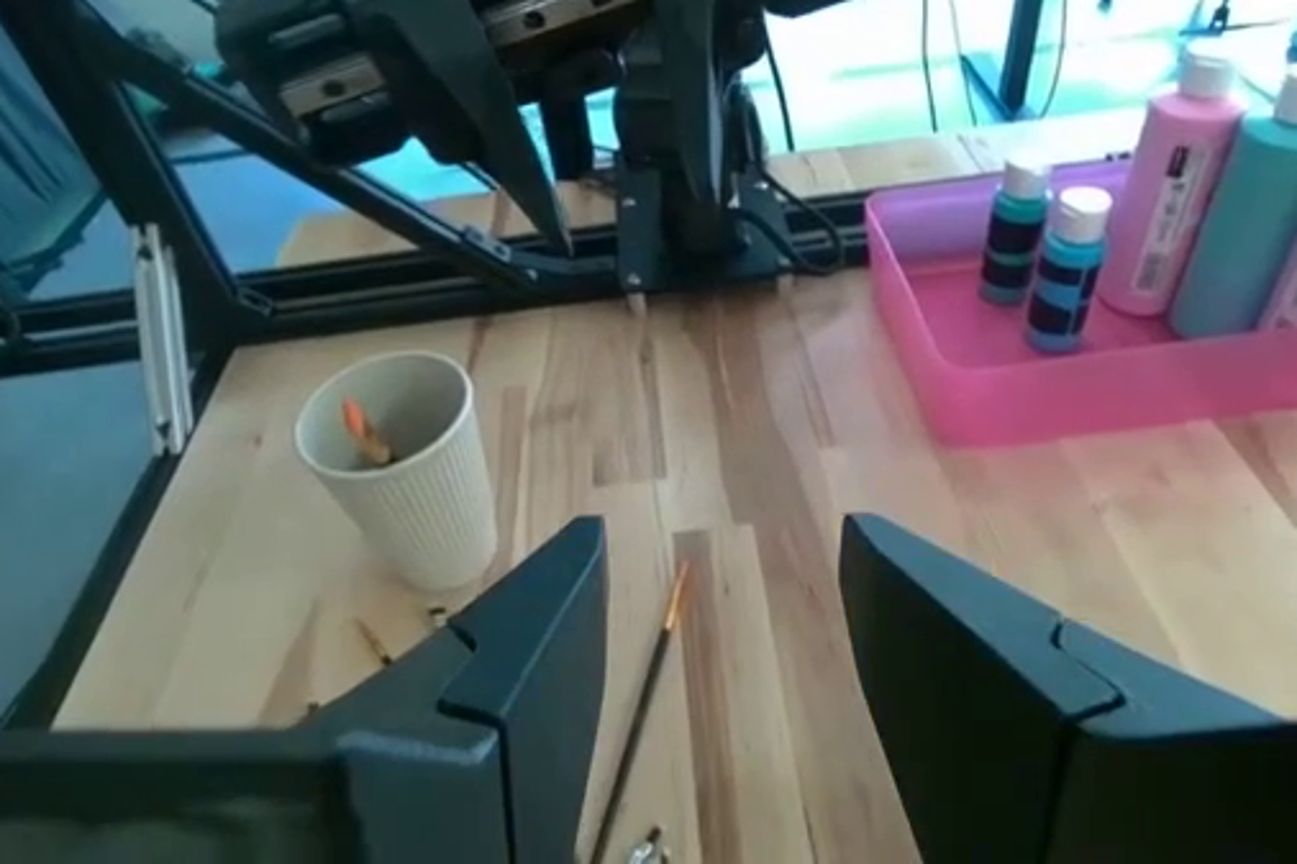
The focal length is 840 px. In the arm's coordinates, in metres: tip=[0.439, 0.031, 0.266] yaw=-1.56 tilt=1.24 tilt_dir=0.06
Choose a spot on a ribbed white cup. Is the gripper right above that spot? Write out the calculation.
Ribbed white cup: pixel (408, 465)
Where the gripper would land: below the image
Error right in the image: about -0.142 m
Error up in the image: about 0.187 m
Image right, in the arm's axes = (cos(yaw), sin(yaw)) = (cos(-1.56), sin(-1.56)) = (0.011, -1.000)
Image up, in the arm's axes = (-sin(yaw), cos(yaw)) = (1.000, 0.011)
Move = error right * image right + error up * image up = -0.142 * (0.011, -1.000) + 0.187 * (1.000, 0.011) = (0.185, 0.144) m
Target = tip + move = (0.439, 0.031) + (0.185, 0.144) = (0.624, 0.175) m
Distance to move = sqrt(0.185^2 + 0.144^2) = 0.234 m
Lined up (within 0.02 m)? 0.234 >= 0.02, so no
